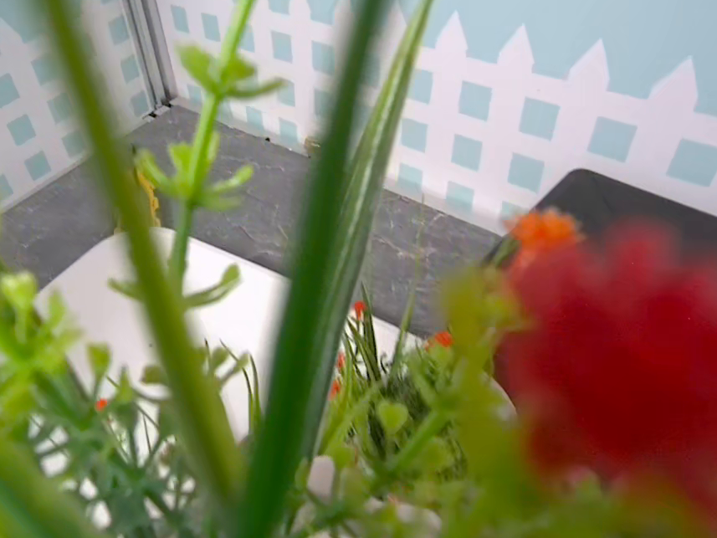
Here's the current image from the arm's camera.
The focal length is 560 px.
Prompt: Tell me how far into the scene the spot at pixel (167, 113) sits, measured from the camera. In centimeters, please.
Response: Somewhere near 77.1 centimeters.

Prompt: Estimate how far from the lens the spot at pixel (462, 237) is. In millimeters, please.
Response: It's about 568 millimeters away.

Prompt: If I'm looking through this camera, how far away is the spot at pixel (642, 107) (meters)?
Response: Roughly 0.489 meters from the viewpoint.

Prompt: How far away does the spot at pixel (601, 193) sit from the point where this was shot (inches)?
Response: Maybe 19.6 inches.

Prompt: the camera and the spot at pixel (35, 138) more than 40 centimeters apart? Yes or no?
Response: Yes

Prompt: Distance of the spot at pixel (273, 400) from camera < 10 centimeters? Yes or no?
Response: Yes

